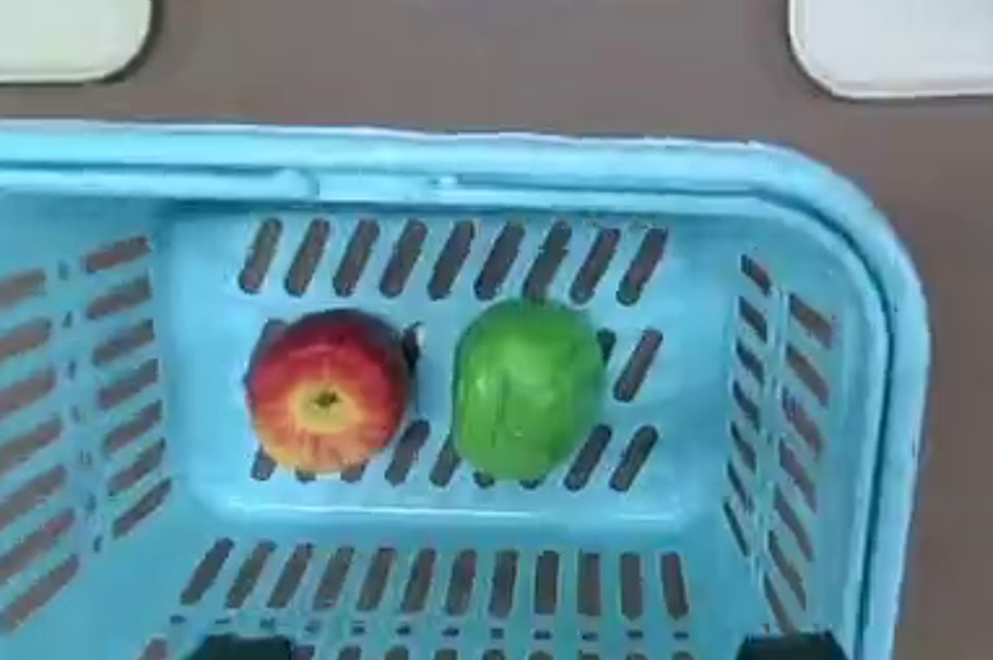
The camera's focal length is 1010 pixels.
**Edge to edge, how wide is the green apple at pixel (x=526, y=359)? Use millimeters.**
65 millimeters, roughly.

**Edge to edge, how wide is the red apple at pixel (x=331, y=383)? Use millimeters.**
65 millimeters, roughly.

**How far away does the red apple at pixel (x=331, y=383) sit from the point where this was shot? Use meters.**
I'd estimate 0.416 meters.

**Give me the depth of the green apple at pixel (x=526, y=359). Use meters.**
Approximately 0.408 meters.

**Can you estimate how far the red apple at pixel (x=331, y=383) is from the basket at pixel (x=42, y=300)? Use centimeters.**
approx 11.1 centimeters

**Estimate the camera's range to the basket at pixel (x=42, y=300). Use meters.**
0.364 meters from the camera.

